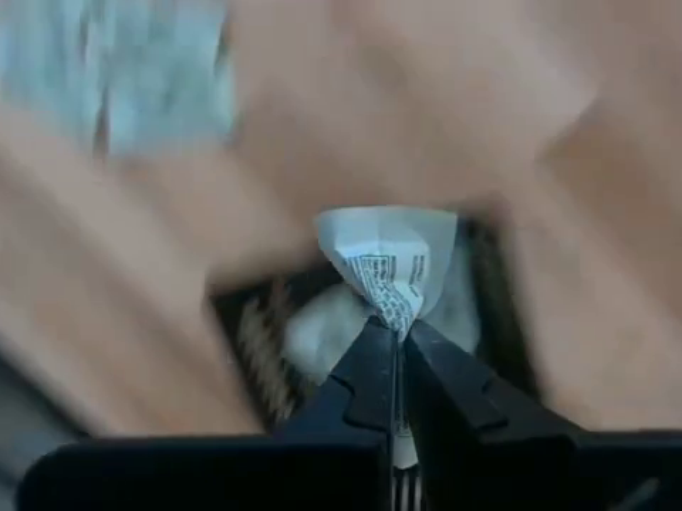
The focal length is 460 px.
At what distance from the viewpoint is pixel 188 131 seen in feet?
0.716

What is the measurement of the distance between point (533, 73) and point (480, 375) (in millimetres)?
151

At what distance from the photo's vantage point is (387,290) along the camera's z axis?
0.106m

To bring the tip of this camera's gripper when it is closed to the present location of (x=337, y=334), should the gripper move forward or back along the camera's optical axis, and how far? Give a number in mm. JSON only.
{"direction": "forward", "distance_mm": 112}

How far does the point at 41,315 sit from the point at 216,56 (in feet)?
0.600

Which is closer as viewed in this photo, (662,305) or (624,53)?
(624,53)

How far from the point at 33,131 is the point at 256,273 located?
13.1 centimetres

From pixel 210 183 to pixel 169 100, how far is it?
0.136 feet

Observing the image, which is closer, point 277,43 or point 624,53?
point 624,53

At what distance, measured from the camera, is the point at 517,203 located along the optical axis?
7.85 inches

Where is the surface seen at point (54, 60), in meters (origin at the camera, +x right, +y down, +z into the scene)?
(-0.133, -0.091, 0.219)

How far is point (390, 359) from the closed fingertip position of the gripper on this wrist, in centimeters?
2.6

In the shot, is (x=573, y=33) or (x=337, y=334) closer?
(x=573, y=33)

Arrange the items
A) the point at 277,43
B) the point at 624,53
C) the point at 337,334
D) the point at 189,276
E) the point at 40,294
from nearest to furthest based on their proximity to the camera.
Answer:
the point at 624,53 < the point at 277,43 < the point at 337,334 < the point at 189,276 < the point at 40,294

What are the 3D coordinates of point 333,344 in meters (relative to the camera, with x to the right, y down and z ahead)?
(-0.003, 0.042, 0.222)

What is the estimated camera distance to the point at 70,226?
24.9 centimetres

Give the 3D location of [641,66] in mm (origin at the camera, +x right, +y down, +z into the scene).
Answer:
(117, -74, 173)

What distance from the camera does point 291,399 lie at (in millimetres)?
234

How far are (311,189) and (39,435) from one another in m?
0.250

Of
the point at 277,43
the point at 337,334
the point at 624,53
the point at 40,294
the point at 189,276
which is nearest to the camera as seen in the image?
the point at 624,53

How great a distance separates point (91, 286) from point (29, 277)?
0.126ft

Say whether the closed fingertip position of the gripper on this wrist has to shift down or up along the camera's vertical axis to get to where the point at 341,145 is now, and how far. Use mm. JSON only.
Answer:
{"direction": "up", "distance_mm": 68}

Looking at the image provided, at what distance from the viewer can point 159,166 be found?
0.746 ft

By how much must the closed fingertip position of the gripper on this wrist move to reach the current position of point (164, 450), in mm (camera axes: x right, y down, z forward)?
(-29, -4, -72)

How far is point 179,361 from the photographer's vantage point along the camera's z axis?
26.4 centimetres

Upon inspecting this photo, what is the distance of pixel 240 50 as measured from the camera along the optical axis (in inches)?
7.97

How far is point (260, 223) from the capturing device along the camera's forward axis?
0.227 m
